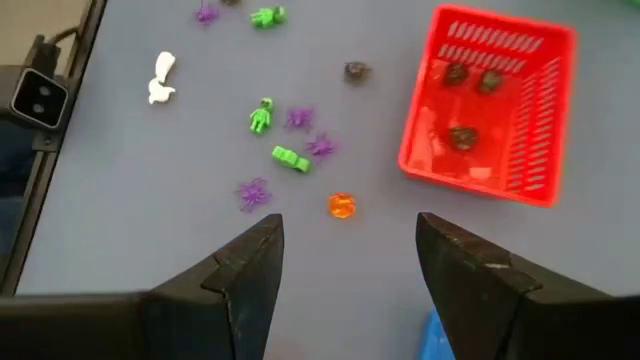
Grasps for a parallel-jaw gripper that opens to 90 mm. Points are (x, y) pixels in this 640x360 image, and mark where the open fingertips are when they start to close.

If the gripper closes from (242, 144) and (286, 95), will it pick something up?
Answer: Yes

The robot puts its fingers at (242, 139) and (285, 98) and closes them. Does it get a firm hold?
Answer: Yes

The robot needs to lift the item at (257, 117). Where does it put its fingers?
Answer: [[247, 108], [281, 128]]

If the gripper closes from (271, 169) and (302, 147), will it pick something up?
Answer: Yes

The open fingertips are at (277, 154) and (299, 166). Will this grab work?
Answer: No

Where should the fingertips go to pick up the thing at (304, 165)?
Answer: [[285, 178], [299, 146]]

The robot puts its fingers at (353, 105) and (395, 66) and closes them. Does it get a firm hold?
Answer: No

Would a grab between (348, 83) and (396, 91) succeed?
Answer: No

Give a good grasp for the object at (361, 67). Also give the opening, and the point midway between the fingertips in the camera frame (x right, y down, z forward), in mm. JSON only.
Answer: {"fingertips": [[334, 70], [381, 74]], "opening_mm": 47, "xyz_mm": [39, -104, 320]}

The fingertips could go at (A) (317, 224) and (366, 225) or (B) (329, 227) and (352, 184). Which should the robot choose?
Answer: B

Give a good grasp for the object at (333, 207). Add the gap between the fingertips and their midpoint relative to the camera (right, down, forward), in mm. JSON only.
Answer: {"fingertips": [[317, 206], [366, 206]], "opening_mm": 43, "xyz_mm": [21, 24, 288]}

